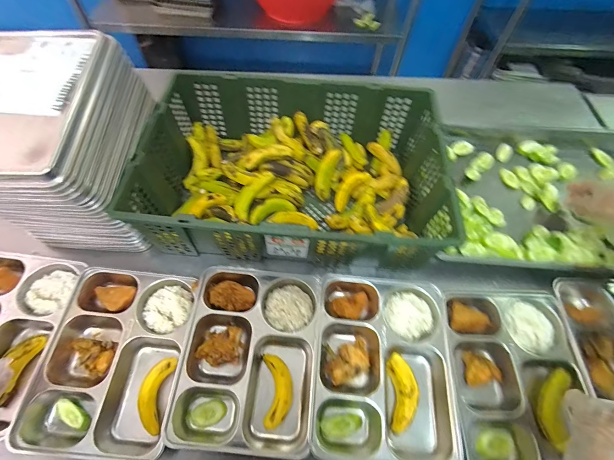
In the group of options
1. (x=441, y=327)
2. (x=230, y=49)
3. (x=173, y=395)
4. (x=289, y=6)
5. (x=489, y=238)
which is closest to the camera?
(x=173, y=395)

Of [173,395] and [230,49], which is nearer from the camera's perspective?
[173,395]

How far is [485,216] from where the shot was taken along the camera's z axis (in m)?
0.68

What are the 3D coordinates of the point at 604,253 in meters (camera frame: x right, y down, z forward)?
(0.634, 0.052, 0.656)

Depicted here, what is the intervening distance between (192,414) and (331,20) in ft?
6.36

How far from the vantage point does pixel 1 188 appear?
1.256 feet

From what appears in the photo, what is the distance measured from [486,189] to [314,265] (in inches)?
19.18

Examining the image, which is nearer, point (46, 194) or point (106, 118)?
point (46, 194)

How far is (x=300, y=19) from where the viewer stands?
5.530 ft

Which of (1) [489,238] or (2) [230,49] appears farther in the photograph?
(2) [230,49]

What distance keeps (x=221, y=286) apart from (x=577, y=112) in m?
1.21

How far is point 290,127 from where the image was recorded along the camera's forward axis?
689mm

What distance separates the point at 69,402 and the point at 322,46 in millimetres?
2079

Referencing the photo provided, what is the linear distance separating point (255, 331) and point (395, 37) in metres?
1.53

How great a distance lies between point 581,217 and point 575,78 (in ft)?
5.79

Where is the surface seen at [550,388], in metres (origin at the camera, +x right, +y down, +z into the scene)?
(0.404, 0.266, 0.497)

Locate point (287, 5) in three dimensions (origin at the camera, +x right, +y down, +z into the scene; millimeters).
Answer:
(-106, -1162, 1614)

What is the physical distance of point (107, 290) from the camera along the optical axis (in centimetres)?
53.5

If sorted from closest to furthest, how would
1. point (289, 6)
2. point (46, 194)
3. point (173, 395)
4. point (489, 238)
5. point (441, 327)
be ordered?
point (46, 194), point (173, 395), point (441, 327), point (489, 238), point (289, 6)

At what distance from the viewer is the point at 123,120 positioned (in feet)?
1.67

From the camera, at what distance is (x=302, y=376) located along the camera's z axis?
50.1cm

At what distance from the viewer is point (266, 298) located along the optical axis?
21.33 inches

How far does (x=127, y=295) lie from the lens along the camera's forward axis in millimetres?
532
